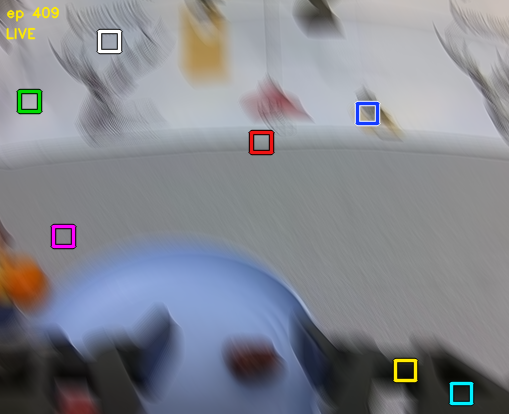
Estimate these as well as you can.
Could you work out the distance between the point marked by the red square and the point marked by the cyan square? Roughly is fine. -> 0.39 m
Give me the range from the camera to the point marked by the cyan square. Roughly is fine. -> 0.06 m
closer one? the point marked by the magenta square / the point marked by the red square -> The point marked by the magenta square
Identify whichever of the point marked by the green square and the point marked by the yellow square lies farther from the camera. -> The point marked by the green square
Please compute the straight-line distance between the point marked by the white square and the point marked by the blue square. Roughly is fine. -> 0.41 m
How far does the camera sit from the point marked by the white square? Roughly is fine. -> 0.50 m
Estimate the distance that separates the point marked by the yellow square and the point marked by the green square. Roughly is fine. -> 0.65 m
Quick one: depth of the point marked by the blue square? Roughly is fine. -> 0.47 m
